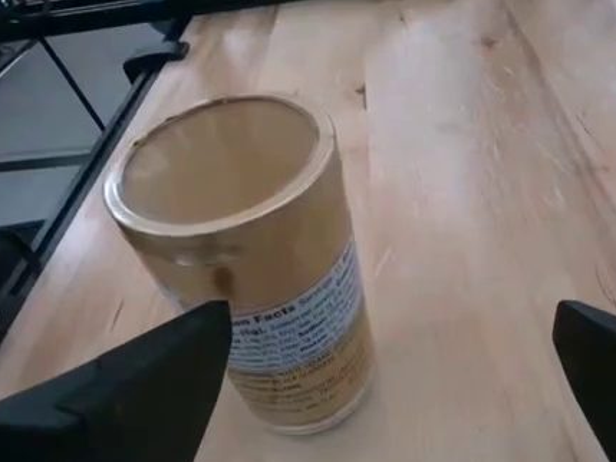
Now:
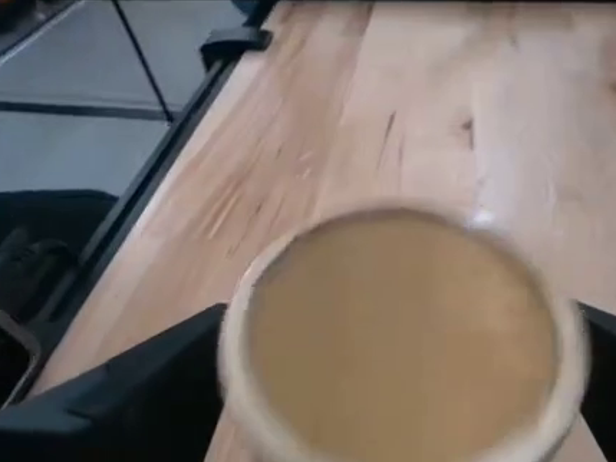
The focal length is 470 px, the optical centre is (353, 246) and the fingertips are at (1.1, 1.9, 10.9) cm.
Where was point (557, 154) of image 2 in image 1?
[436, 99]
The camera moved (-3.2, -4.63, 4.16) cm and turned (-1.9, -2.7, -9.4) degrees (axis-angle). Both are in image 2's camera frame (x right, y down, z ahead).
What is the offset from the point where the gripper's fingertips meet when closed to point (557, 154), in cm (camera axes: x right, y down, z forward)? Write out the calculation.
Same point in image 1: (436, 99)
Lens distortion: small
With the camera's turn undone = (436, 99) rotated by (1.9, 2.7, 9.4) degrees = (485, 98)
Parallax in x = 485 − 557 = -72 px
Pixels from centre = 485 − 353 = 132 px
Depth = (focal length × move right − pixels from centre × move ahead) / parallax = (470 × (-3.2) − 132 × 4.16) / (-72) = (-1504 − 549.12) / (-72) = -2053.12 / (-72) = 28.5 cm
Right of the camera ≈ 12.5 cm
Down from the camera ≈ -5.7 cm
From the fingertips = (right, down, depth) − fingertips = (12.5, -5.7, 28.5) − (1.1, 1.9, 10.9) = (11.4, -7.6, 17.6) cm
Is that point where the fingertips would close? no
